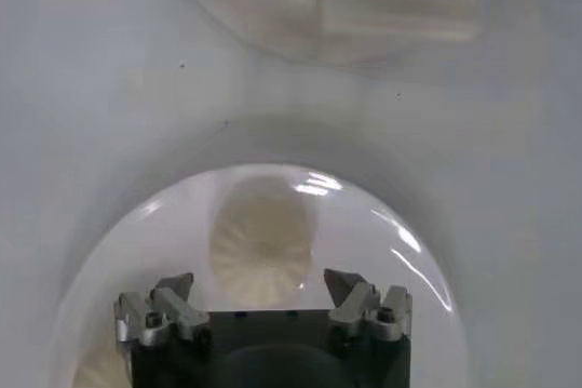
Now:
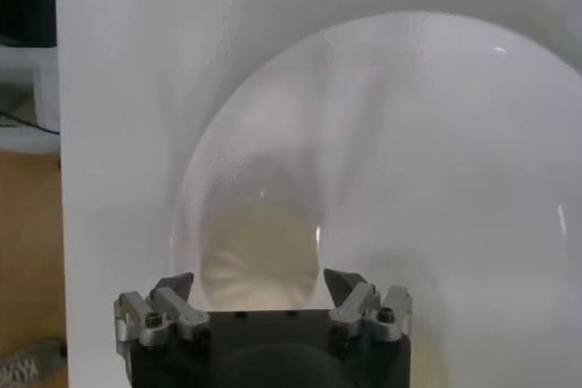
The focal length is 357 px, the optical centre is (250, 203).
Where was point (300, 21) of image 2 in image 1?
[195, 151]
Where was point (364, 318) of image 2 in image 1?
on the gripper
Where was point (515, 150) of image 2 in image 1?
[372, 278]
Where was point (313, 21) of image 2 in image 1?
[207, 152]
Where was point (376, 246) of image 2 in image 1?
hidden
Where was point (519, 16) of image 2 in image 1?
[378, 165]
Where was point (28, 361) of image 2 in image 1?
out of view
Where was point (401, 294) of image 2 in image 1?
on the gripper
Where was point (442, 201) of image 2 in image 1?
hidden
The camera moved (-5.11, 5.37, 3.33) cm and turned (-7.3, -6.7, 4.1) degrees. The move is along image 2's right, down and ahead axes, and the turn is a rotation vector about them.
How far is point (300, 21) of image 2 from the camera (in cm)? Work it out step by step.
Match in image 1: (195, 151)
Lens distortion: small
Corrected for the turn = (195, 151) rotated by (7.3, 6.7, -4.1) degrees = (231, 107)
Parallax in y = 107 - 21 = 86 px
Pixels from centre = 107 - 203 = -96 px
Depth = (focal length * move down - pixels from centre * move ahead) / parallax = (357 * 5.37 - (-96) * 3.33) / 86 = (1917.09 - (-319.68)) / 86 = 2236.77 / 86 = 26.0 cm
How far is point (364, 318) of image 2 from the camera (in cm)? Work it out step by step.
Match in image 1: it moves with the camera, so can't triangulate
Estimated depth ~ 16.1 cm
